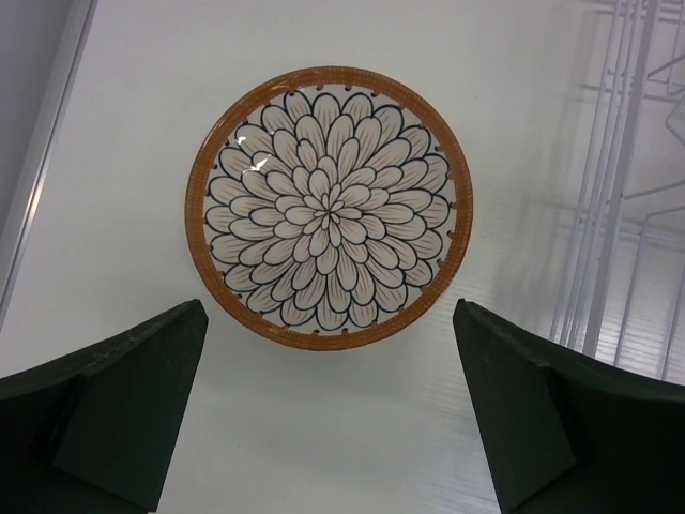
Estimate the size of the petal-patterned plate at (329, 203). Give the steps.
True size ≈ 20.4 cm
Edges: (186, 208), (471, 208)
Apparent size = 471 − 186 = 285 px
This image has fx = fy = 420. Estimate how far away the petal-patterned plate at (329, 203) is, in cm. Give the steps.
Distance = focal length × true size ÷ apparent size = 420 × 20.4 ÷ 285 = 30.1 cm
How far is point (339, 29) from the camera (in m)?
0.346
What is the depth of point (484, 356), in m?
0.118
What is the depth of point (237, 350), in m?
0.324
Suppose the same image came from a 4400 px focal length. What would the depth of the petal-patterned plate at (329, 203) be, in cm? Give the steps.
Distance = focal length × true size ÷ apparent size = 4400 × 20.4 ÷ 285 = 314.9 cm
